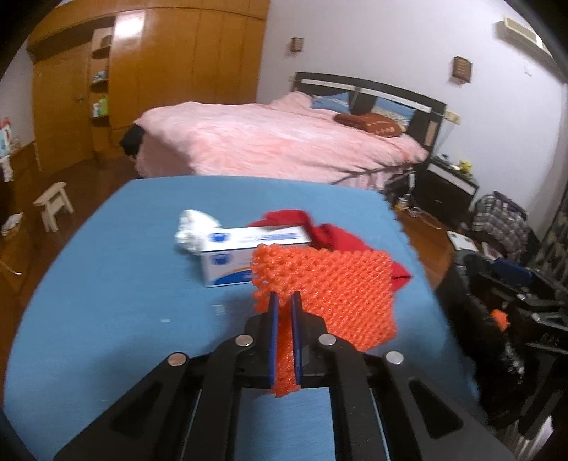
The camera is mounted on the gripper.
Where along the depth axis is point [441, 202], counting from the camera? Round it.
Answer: 146 centimetres
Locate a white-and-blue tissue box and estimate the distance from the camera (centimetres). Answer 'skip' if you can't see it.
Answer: [245, 259], 21 centimetres
